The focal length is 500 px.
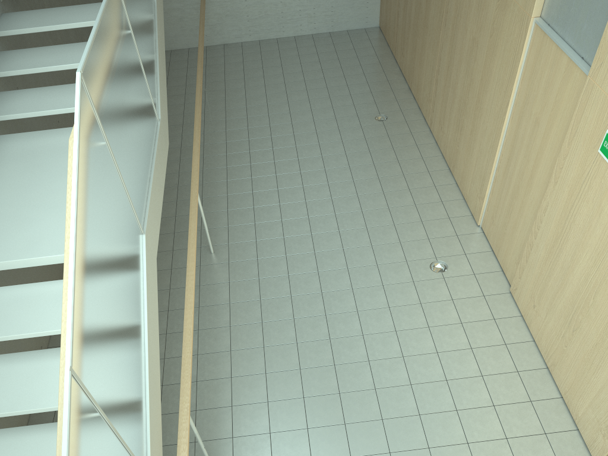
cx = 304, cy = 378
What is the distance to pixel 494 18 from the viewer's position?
474 centimetres

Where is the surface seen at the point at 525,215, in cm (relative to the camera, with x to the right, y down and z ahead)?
(205, -152, 467)

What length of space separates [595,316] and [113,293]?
333cm

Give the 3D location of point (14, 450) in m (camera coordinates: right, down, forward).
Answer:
(-1.76, 0.44, 3.07)

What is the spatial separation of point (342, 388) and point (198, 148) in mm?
3138

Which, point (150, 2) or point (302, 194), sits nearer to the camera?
point (150, 2)

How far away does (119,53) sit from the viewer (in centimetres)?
334

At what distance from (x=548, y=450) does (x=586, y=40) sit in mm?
3011

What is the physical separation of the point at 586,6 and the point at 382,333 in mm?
2832

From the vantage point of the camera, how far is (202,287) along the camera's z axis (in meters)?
5.44

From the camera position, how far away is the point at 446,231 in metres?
5.73

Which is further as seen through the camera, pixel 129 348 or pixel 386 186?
pixel 386 186

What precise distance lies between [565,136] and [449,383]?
211 centimetres

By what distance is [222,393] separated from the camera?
459cm

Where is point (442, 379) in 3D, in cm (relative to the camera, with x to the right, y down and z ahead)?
(124, 0, 454)

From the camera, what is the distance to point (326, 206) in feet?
20.1

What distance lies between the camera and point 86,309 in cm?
231

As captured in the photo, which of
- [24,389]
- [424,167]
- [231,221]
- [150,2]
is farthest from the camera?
[424,167]

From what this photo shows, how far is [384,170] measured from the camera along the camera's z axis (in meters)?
6.52

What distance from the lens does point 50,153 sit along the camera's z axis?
13.8ft

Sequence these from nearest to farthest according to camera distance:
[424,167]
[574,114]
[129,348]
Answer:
[129,348]
[574,114]
[424,167]

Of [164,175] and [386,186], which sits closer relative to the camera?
[164,175]

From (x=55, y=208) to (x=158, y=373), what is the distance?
1.58m
